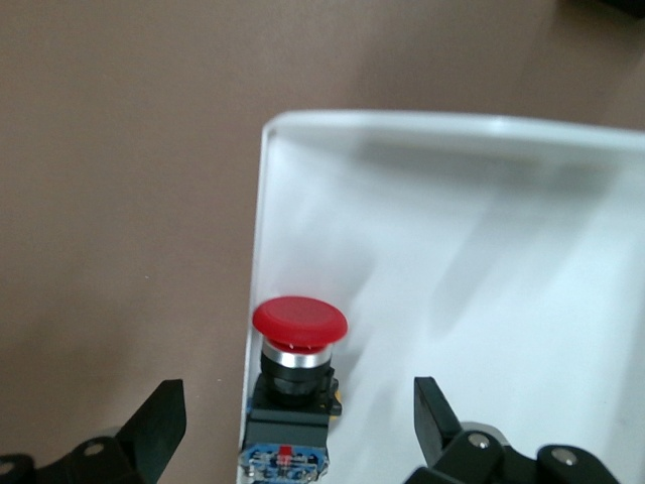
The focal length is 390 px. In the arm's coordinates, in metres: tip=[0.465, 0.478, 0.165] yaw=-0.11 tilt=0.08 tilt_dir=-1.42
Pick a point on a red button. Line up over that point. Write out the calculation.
Red button: pixel (305, 323)
Going straight down, the gripper lands at: (299, 385)
Error right in the image: about 0.004 m
Error up in the image: about 0.030 m
Image right, in the arm's axes = (cos(yaw), sin(yaw)) = (cos(-0.11), sin(-0.11)) = (0.994, -0.110)
Image up, in the arm's axes = (-sin(yaw), cos(yaw)) = (0.110, 0.994)
Move = error right * image right + error up * image up = 0.004 * (0.994, -0.110) + 0.030 * (0.110, 0.994) = (0.007, 0.029) m
Target = tip + move = (0.465, 0.478) + (0.007, 0.029) = (0.472, 0.507) m
Distance to move = sqrt(0.007^2 + 0.029^2) = 0.030 m
Lined up already (within 0.02 m)? 0.030 >= 0.02, so no
